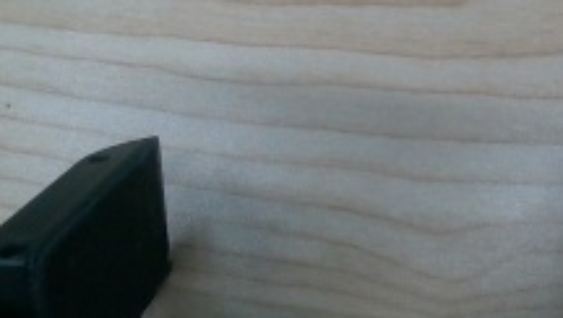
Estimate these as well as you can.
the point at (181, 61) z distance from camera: 4.8 in
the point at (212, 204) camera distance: 4.2 in
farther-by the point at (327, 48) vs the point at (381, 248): 0.8 in
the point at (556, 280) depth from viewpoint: 3.7 in
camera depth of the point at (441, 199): 4.1 in
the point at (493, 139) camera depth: 4.2 in
